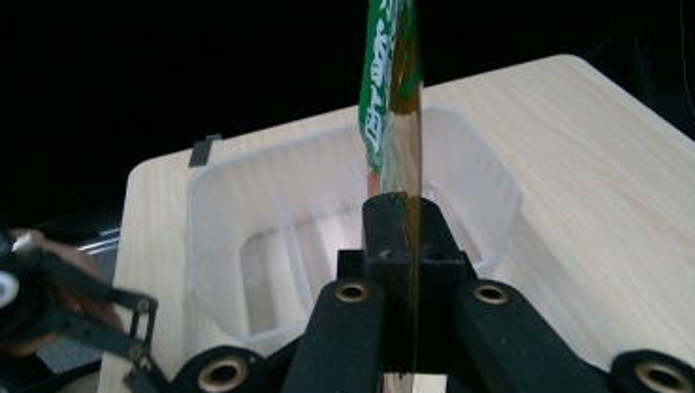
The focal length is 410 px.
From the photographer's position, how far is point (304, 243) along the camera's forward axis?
0.391 meters

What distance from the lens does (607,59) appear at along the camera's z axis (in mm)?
1257

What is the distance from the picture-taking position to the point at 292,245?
39.1cm

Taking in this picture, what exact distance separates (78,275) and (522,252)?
1.068 ft

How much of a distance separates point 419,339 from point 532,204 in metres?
0.353

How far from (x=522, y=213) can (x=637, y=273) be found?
4.04 inches

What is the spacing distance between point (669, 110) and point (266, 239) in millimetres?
1392

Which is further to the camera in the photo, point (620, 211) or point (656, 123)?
point (656, 123)

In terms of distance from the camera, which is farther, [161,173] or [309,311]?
[161,173]

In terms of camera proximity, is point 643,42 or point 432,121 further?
point 643,42

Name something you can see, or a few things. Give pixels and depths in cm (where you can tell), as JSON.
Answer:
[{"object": "bag", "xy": [394, 83]}, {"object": "bin", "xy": [240, 204], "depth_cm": 37.3}]

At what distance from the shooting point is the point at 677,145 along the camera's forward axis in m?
0.420

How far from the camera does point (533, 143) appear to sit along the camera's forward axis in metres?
0.446

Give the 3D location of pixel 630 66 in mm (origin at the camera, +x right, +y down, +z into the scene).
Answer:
(881, -405, 1249)

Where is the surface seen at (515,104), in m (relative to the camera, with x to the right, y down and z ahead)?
(0.205, -0.113, 0.494)

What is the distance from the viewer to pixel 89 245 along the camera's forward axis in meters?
1.263

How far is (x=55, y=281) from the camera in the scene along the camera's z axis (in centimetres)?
19.7

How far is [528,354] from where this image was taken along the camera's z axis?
0.055 m
